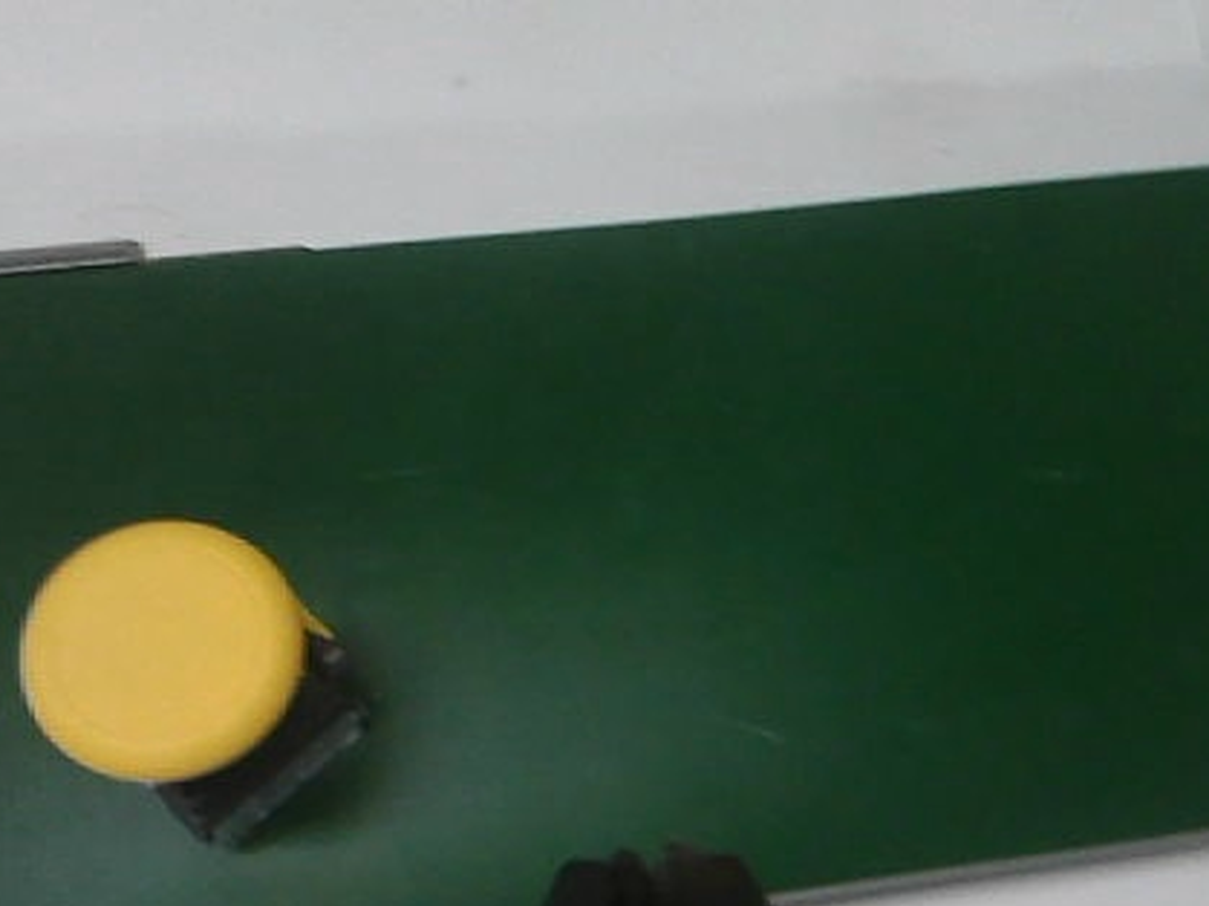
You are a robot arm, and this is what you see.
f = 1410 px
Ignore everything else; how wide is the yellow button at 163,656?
approximately 4.3 cm

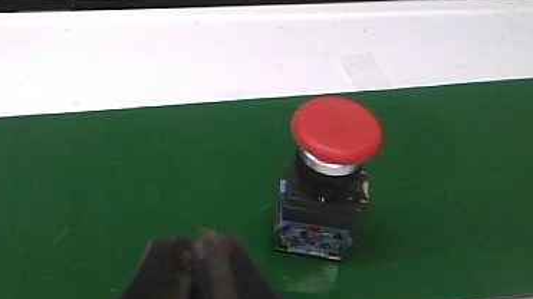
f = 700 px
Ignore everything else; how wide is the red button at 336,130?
approximately 3.8 cm

